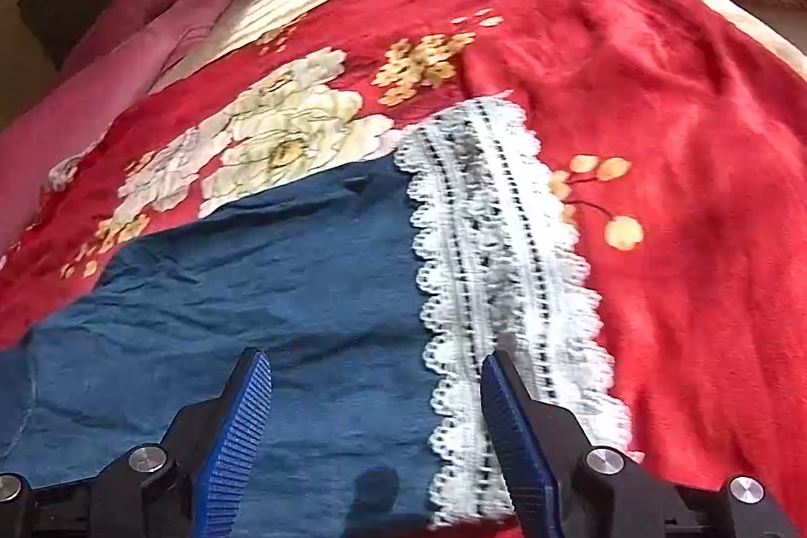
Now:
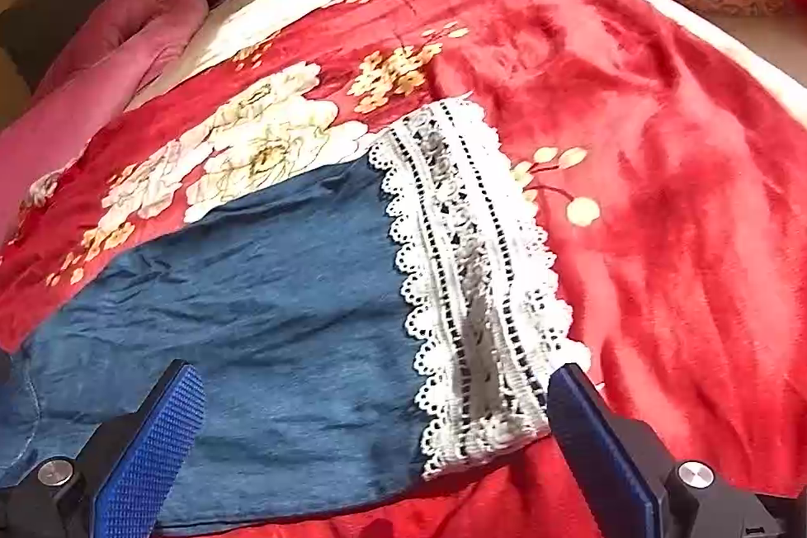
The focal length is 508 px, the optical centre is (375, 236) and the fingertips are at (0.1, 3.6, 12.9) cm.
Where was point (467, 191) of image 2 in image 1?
[501, 205]
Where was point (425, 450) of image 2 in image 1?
[434, 498]
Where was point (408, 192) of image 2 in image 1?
[436, 201]
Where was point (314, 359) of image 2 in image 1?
[325, 386]
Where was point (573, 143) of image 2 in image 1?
[614, 151]
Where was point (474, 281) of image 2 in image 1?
[503, 312]
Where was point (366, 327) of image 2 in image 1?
[382, 353]
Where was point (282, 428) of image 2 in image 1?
[281, 454]
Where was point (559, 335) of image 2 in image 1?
[598, 392]
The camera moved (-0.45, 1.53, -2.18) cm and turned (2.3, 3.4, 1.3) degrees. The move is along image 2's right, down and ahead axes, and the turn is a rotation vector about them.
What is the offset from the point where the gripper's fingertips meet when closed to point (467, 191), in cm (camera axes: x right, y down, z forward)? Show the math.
In image 1: (501, 205)
Lens distortion: small
Corrected for the turn = (501, 205) rotated by (-2.3, -3.4, -1.3) degrees = (469, 223)
Parallax in y = 223 - 191 = 32 px
Pixels from centre = 223 - 236 = -13 px
Depth = (focal length * move down - pixels from centre * move ahead) / parallax = (508 * 1.53 - (-13) * (-2.18)) / 32 = (777.24 - 28.34) / 32 = 748.9 / 32 = 23.4 cm
Right of the camera = (x - centre x) * depth / focal length = (467 - 375) * 23.4 / 508 = 4.2 cm
Down from the camera = (y - centre y) * depth / focal length = (191 - 236) * 23.4 / 508 = -2.1 cm
From the fingertips = (right, down, depth) - fingertips = (4.2, -2.1, 23.4) - (0.1, 3.6, 12.9) = (4.1, -5.7, 10.5) cm
Would the fingertips close on that exact spot? no
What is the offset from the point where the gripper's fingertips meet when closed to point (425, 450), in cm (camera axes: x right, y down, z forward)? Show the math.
In image 1: (434, 498)
Lens distortion: too large to triangulate
Estimated depth ≈ 17.1 cm
Right of the camera ≈ 1.8 cm
Down from the camera ≈ 7.7 cm
From the fingertips = (right, down, depth) - fingertips = (1.8, 7.7, 17.1) - (0.1, 3.6, 12.9) = (1.7, 4.1, 4.2) cm
Would the fingertips close on that exact spot? no
